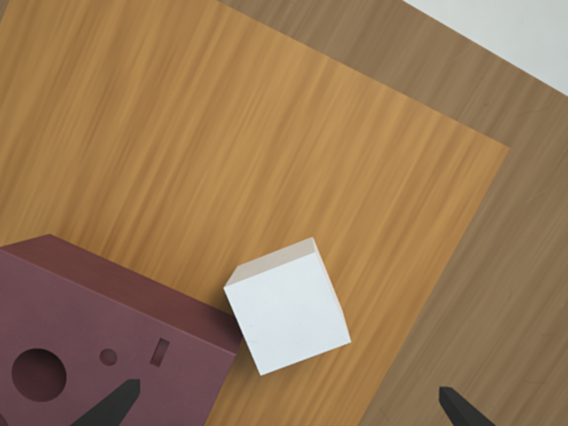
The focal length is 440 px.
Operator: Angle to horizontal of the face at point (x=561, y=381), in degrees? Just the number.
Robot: 0
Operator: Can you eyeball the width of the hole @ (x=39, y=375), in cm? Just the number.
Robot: 3
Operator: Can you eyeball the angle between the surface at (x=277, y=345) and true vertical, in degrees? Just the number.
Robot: 90
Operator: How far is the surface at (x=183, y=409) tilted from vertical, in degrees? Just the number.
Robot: 90
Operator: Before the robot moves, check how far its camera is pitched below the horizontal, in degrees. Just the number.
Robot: 84
